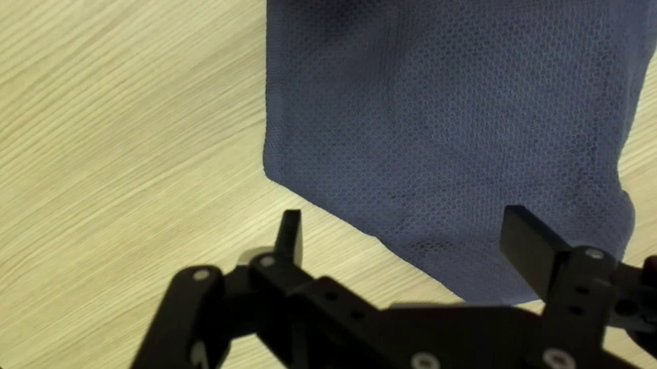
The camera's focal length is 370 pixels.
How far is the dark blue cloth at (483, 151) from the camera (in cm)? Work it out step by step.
Actual size ≈ 29.7 cm
Edges: (264, 151), (620, 151)
Size in pixels = 620 − 264 = 356 px
Distance from the camera = focal length × actual size / size in pixels = 370 × 29.7 / 356 = 30.9 cm
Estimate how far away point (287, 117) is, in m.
0.327
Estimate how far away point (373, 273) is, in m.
0.380
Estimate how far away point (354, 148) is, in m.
0.314
